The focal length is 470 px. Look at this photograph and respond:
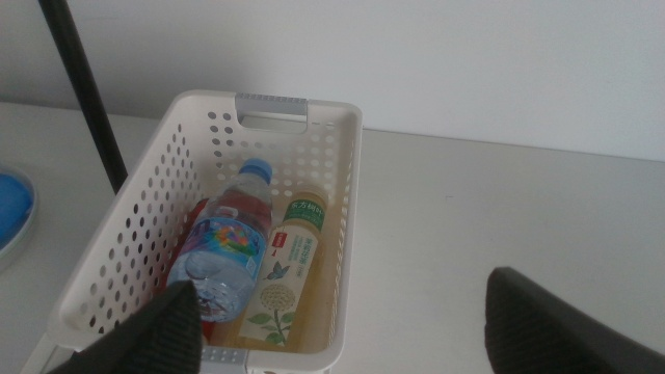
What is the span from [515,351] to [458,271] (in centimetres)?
39.9

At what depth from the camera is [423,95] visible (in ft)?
1.987

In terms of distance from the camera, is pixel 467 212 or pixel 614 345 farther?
pixel 467 212

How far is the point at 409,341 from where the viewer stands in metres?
0.432

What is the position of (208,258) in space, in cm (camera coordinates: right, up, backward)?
(-9.8, -5.2, -35.7)

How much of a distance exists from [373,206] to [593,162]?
30.3 cm

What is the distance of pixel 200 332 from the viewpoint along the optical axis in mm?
116

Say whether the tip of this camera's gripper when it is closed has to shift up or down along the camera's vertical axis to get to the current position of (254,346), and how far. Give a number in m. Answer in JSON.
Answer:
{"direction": "down", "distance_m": 0.092}

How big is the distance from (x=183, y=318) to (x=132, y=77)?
2.044 feet

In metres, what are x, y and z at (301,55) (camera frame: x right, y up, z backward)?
(-0.044, 0.166, -0.582)

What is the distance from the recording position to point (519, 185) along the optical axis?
0.585 meters

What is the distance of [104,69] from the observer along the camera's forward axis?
64.3cm

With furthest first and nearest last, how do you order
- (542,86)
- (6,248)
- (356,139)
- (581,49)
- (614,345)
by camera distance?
(542,86) > (581,49) > (6,248) > (356,139) > (614,345)

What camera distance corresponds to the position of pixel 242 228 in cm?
38.1

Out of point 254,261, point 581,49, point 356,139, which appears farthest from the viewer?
point 581,49

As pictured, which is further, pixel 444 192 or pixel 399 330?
pixel 444 192

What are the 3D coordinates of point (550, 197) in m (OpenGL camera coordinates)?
(0.256, -0.010, -0.569)

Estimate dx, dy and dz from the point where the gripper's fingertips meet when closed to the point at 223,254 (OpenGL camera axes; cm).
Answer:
(-9.0, -2.1, -24.0)

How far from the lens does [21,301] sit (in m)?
0.452

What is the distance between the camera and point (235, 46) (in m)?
0.586

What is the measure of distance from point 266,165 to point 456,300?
235mm

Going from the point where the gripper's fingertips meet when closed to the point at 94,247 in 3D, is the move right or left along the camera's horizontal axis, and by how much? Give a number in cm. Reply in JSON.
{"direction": "left", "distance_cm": 17.1}

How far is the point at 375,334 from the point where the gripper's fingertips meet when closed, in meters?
0.335

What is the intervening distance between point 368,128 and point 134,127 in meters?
0.324

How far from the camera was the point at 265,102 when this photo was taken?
1.466 ft

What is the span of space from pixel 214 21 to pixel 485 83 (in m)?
0.337

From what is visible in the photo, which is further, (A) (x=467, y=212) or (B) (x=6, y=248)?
(A) (x=467, y=212)
